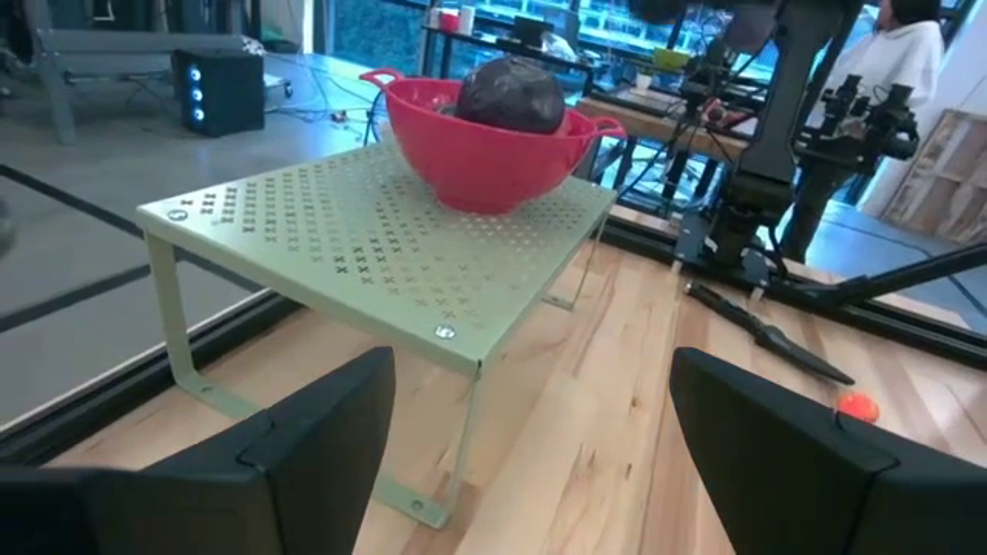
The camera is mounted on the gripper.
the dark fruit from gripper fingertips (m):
0.215
